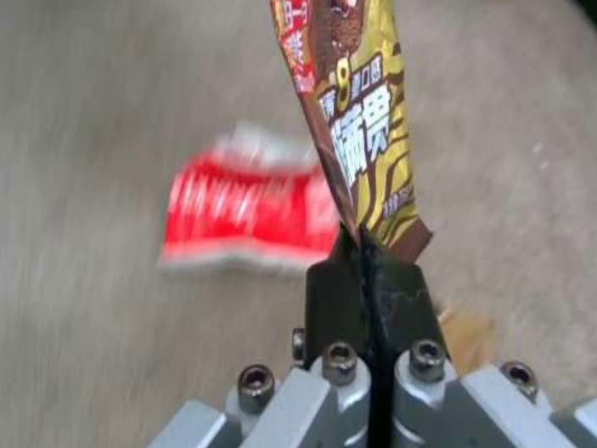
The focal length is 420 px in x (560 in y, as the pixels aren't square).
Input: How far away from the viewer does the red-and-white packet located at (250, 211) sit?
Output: 36.3cm from the camera.
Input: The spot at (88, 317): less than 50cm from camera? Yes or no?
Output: yes
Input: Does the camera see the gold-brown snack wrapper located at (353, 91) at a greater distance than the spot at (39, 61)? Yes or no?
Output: no
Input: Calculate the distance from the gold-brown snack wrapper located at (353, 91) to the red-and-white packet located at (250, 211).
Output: Around 24.1cm, point to point.
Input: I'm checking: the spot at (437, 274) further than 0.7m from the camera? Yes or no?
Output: no
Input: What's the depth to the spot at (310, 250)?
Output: Looks like 37.3cm.
